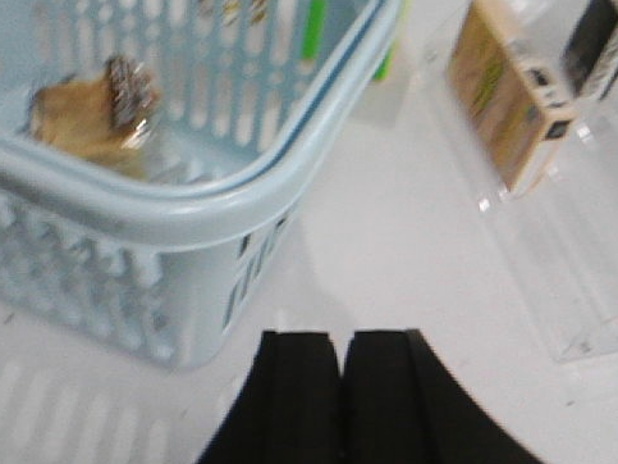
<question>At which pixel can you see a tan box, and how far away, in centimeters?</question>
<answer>(507,89), 48.8 centimeters</answer>
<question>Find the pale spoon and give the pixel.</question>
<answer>I can't tell, because I don't see any pale spoon.</answer>
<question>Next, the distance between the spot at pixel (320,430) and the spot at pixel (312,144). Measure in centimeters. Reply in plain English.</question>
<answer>In the real scene, the spot at pixel (320,430) and the spot at pixel (312,144) are separated by 18.6 centimeters, point to point.</answer>
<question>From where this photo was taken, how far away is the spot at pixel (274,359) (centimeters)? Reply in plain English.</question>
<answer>Measured from the camera, the spot at pixel (274,359) is 10.4 centimeters away.</answer>
